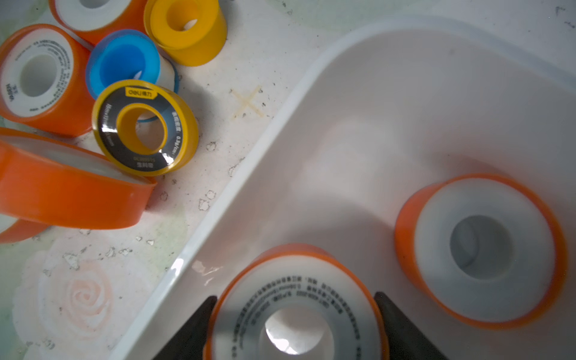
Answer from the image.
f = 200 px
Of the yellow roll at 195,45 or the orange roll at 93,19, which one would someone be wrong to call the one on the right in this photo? the orange roll
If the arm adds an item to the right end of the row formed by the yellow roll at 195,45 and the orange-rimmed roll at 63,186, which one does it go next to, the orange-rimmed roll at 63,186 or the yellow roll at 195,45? the yellow roll
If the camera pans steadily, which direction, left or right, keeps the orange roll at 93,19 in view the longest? left
